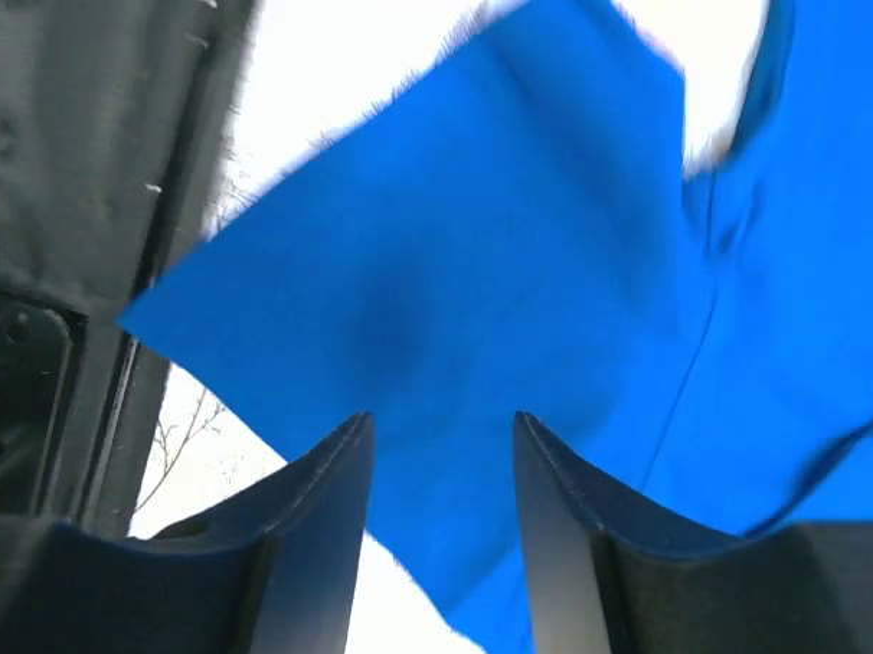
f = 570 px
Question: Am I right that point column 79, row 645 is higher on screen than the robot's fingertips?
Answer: No.

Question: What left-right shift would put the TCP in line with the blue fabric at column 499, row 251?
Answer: 1.8 centimetres to the right.

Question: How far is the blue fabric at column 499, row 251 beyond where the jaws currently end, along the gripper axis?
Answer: About 6.0 centimetres.

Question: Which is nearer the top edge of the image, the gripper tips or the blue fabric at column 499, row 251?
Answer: The blue fabric at column 499, row 251.

